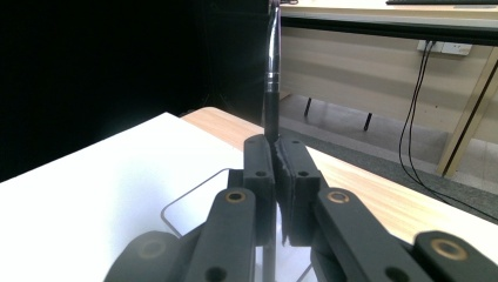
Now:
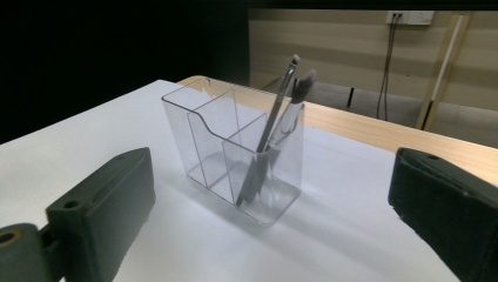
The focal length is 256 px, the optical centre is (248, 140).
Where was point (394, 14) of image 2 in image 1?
[427, 41]
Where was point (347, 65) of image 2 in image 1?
[369, 89]
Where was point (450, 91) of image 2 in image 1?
[485, 127]
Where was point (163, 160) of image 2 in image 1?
hidden
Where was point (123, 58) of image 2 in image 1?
[130, 75]
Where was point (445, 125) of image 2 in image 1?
[473, 160]
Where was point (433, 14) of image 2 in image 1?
[473, 44]
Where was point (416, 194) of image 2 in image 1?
on the gripper
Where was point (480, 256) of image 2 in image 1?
on the gripper
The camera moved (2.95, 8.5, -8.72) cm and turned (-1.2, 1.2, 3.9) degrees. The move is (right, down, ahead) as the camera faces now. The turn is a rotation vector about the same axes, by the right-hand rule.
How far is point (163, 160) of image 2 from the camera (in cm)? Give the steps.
Match in image 1: hidden, so can't triangulate
Depth ≈ 33.0 cm
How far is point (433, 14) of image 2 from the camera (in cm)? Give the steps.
Match in image 1: (473, 44)
Lens distortion: small
Corrected for the turn = (473, 44) rotated by (1.2, -1.2, -3.9) degrees = (458, 25)
Parallax in x = 458 - 433 = 25 px
Pixels from centre = 458 - 248 = 210 px
Depth = (focal length × move right - pixels from centre × move ahead) / parallax = (256 × 2.95 - 210 × (-8.72)) / 25 = (755.2 - (-1831.2)) / 25 = 2586.4 / 25 = 103.5 cm
